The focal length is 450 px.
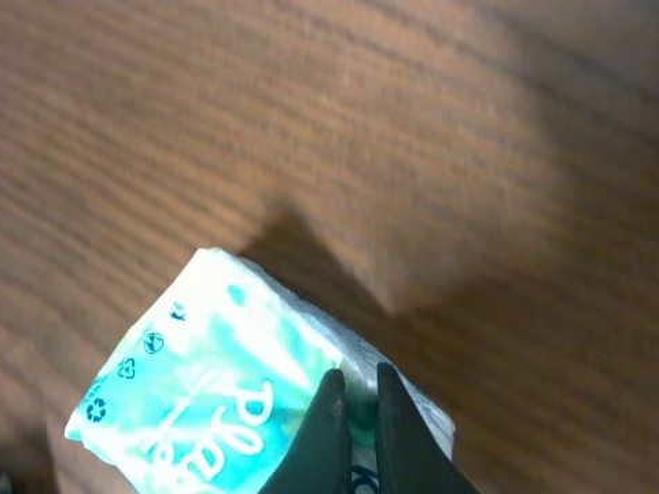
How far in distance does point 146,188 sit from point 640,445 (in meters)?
0.15

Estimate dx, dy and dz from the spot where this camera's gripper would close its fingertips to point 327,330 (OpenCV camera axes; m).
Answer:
(-0.005, -0.016, 0.007)

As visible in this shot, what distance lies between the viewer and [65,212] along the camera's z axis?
0.14m

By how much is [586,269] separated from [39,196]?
162 mm

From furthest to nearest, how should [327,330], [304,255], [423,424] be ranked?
[304,255]
[327,330]
[423,424]

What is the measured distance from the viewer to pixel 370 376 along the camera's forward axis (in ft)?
0.30

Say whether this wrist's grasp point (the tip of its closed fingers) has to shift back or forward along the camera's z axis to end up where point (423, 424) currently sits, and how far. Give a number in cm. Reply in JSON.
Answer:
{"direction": "back", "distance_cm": 2.7}

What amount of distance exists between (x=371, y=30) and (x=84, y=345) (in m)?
0.13

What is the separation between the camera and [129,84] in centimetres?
14.5

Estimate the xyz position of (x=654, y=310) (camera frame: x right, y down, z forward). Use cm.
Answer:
(8.1, 1.6, 10.7)

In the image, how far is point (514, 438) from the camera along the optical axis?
0.353 feet

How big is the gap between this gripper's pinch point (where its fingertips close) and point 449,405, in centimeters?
3.2

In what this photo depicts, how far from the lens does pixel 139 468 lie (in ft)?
0.31

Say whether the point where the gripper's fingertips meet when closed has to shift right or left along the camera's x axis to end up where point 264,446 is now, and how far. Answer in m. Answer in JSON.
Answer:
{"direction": "left", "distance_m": 0.017}

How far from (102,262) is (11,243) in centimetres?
3.2

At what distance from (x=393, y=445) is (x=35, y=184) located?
0.14 m

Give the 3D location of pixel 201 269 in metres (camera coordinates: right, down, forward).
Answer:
(-0.029, 0.005, 0.101)

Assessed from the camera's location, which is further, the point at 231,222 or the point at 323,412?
the point at 231,222

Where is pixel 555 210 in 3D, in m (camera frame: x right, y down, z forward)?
(0.060, -0.010, 0.115)

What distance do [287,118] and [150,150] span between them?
44 mm

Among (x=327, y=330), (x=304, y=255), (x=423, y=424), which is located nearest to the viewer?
(x=423, y=424)

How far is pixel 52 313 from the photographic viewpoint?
0.445ft

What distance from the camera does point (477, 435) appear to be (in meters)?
0.11

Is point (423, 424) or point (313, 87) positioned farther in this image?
point (313, 87)

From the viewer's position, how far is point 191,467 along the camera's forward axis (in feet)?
0.30

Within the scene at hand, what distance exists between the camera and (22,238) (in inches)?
5.58
